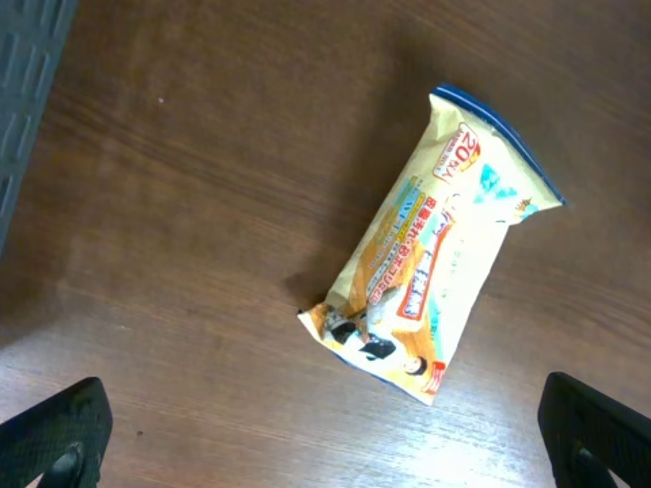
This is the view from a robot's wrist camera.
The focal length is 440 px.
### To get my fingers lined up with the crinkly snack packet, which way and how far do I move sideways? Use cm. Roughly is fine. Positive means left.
-8

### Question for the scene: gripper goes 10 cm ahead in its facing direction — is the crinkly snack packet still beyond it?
yep

